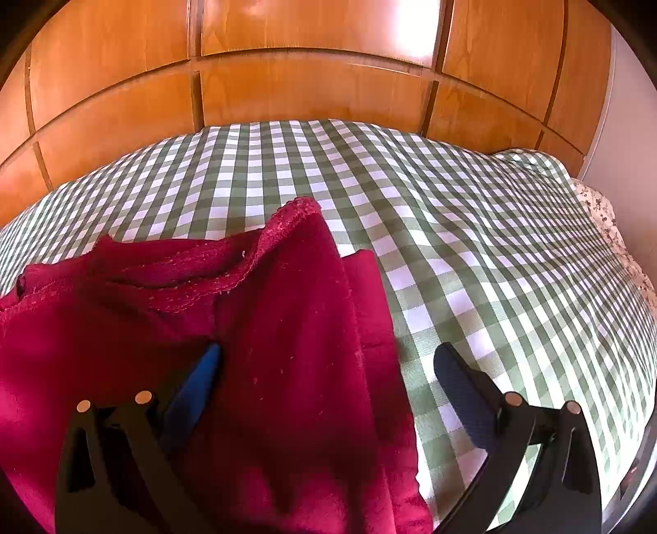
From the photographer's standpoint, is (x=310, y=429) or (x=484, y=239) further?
(x=484, y=239)

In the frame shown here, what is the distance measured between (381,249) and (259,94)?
331mm

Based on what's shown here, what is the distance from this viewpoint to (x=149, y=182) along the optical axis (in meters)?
0.231

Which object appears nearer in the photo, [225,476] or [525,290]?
[225,476]

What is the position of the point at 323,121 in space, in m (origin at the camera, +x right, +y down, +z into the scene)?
(-0.008, -0.236, 0.338)

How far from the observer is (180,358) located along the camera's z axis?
10.3 centimetres

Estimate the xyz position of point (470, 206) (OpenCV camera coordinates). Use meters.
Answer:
(0.162, -0.077, 0.247)

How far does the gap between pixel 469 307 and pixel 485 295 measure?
21mm

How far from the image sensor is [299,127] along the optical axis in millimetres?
324

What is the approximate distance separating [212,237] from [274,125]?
0.248m

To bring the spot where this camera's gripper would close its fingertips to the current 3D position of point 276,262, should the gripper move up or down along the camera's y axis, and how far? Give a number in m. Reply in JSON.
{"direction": "up", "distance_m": 0.042}

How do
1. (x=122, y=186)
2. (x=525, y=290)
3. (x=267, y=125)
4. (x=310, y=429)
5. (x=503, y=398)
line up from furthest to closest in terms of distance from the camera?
(x=267, y=125) → (x=122, y=186) → (x=525, y=290) → (x=310, y=429) → (x=503, y=398)

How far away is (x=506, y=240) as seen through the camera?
0.219 m

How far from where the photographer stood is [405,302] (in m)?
0.146

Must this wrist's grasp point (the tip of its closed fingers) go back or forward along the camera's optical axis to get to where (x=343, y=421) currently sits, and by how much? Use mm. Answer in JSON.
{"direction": "back", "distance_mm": 42}

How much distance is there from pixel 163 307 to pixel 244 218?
0.100 m

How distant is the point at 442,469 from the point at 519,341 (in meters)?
0.096

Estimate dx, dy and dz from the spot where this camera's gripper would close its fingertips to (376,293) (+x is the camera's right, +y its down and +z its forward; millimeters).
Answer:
(25, -26, 7)

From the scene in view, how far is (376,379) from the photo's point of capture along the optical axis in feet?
0.357

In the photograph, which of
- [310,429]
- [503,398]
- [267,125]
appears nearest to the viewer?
[503,398]

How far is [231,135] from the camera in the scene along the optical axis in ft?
0.954

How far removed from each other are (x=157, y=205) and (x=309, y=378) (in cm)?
22.4

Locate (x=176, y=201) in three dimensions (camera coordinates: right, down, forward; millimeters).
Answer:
(-147, -71, 205)

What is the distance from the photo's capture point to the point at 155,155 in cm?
27.0

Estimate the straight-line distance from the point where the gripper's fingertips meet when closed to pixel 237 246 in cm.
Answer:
7.5

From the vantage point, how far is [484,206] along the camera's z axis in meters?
0.261

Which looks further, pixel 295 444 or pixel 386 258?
pixel 386 258
